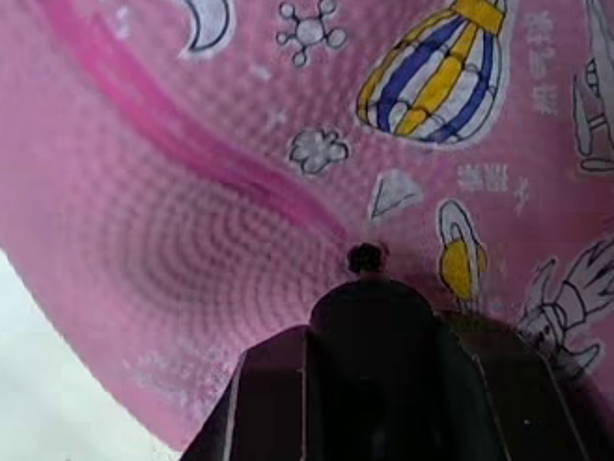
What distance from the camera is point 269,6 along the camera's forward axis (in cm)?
7.5

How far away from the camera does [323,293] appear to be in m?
0.10

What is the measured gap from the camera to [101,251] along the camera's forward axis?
91 mm

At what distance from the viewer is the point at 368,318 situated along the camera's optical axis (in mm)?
91

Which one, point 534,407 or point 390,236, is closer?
point 534,407

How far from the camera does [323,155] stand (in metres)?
0.09

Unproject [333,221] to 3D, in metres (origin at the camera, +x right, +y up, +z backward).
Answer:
(0.003, 0.001, -0.098)

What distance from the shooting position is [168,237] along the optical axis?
0.09m

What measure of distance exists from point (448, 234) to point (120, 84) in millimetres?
44

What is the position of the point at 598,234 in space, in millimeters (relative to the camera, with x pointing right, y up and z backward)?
(31, 0, -78)

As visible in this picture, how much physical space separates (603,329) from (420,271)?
28mm

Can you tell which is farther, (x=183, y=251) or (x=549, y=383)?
(x=183, y=251)

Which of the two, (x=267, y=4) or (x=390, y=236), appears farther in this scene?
(x=390, y=236)

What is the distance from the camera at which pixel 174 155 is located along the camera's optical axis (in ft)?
0.28

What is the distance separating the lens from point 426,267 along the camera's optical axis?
98 mm

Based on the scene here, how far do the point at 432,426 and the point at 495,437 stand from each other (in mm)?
18

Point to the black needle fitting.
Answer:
[372, 344]

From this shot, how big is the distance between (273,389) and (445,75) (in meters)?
0.04
